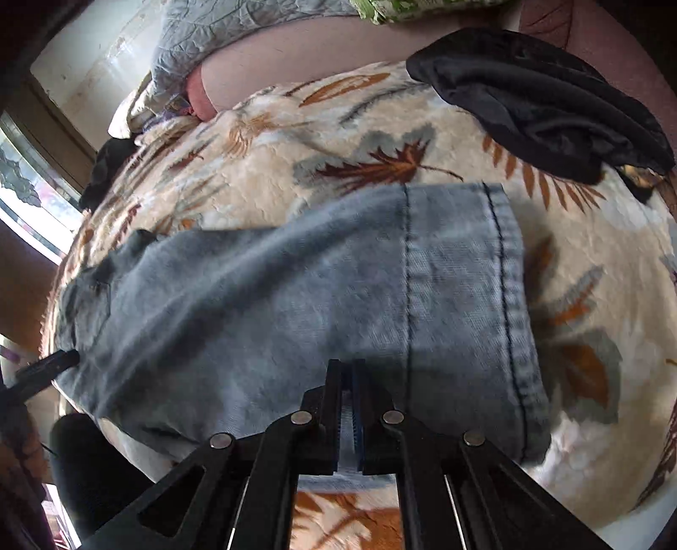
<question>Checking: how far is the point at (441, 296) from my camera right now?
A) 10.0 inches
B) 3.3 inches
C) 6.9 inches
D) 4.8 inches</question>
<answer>D</answer>
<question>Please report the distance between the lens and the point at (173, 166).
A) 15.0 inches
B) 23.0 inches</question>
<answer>A</answer>
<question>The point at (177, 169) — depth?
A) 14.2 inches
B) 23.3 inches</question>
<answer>A</answer>
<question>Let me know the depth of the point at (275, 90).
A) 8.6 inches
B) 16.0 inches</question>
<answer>B</answer>
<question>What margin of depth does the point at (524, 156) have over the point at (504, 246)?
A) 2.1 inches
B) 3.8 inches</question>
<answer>A</answer>
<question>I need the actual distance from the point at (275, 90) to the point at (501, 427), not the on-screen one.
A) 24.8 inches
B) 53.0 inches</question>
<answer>A</answer>
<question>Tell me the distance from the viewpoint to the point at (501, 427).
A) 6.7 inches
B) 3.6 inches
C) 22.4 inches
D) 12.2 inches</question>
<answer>B</answer>
